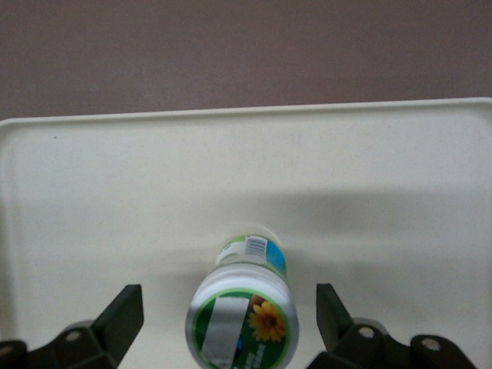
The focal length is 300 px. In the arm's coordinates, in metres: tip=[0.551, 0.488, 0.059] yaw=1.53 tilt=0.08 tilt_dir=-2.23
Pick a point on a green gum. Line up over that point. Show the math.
Green gum: at (243, 312)
Spot straight below the gripper: (230, 286)
Gap right in the picture ≈ 0.008 m
Gap up in the picture ≈ -0.005 m
Picture right, in the arm's axes = (cos(yaw), sin(yaw)) = (cos(1.53), sin(1.53)) = (0.041, 0.999)
Picture up, in the arm's axes = (-sin(yaw), cos(yaw)) = (-0.999, 0.041)
Move = gap right × picture right + gap up × picture up = 0.008 × (0.041, 0.999) + (-0.005) × (-0.999, 0.041) = (0.005, 0.008) m
Target = tip + move = (0.551, 0.488) + (0.005, 0.008) = (0.556, 0.496) m
Distance to move = √(0.005² + 0.008²) = 0.009 m
Already lined up (within 0.02 m)? 0.009 < 0.02, so yes
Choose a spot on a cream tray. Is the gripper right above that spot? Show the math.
Cream tray: at (92, 192)
Spot straight below the gripper: (230, 286)
Gap right in the picture ≈ -0.114 m
Gap up in the picture ≈ 0.043 m
Picture right, in the arm's axes = (cos(yaw), sin(yaw)) = (cos(1.53), sin(1.53)) = (0.041, 0.999)
Picture up, in the arm's axes = (-sin(yaw), cos(yaw)) = (-0.999, 0.041)
Move = gap right × picture right + gap up × picture up = -0.114 × (0.041, 0.999) + 0.043 × (-0.999, 0.041) = (-0.048, -0.112) m
Target = tip + move = (0.551, 0.488) + (-0.048, -0.112) = (0.503, 0.376) m
Distance to move = √((-0.048)² + (-0.112)²) = 0.122 m
Lined up (within 0.02 m)? 0.122 ≥ 0.02, so no
